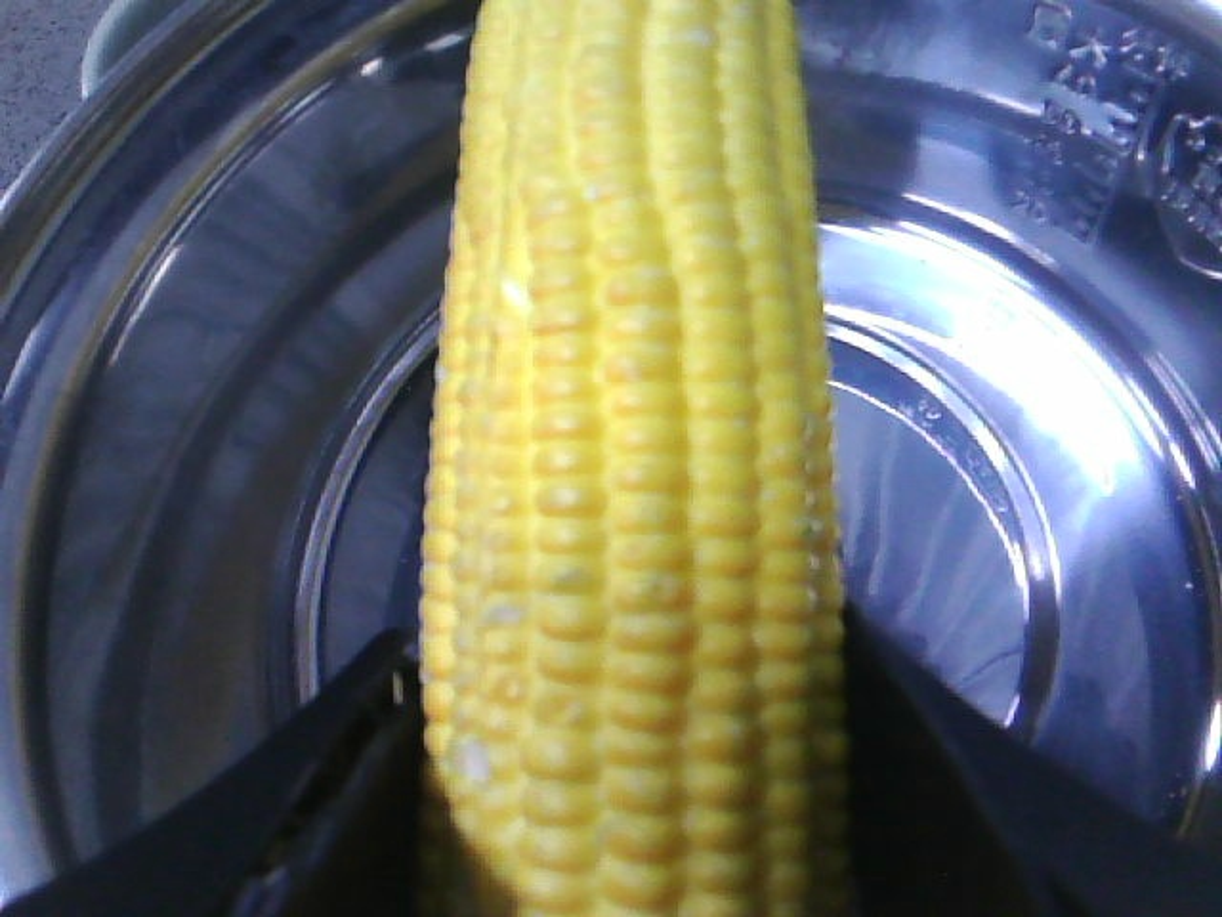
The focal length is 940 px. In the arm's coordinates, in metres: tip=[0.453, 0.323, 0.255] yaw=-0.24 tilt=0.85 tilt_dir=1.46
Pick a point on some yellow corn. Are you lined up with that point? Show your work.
Yellow corn: pixel (632, 438)
Spot straight below the gripper: (629, 694)
Offset right in the picture ≈ 0.007 m
Offset up in the picture ≈ 0.015 m
Picture right, in the arm's axes = (cos(yaw), sin(yaw)) = (cos(-0.24), sin(-0.24)) = (0.971, -0.238)
Picture up, in the arm's axes = (-sin(yaw), cos(yaw)) = (0.238, 0.971)
Move = offset right × picture right + offset up × picture up = 0.007 × (0.971, -0.238) + 0.015 × (0.238, 0.971) = (0.010, 0.013) m
Target = tip + move = (0.453, 0.323) + (0.010, 0.013) = (0.463, 0.336) m
Distance to move = √(0.010² + 0.013²) = 0.016 m
Lined up (within 0.02 m)? 0.016 < 0.02, so yes
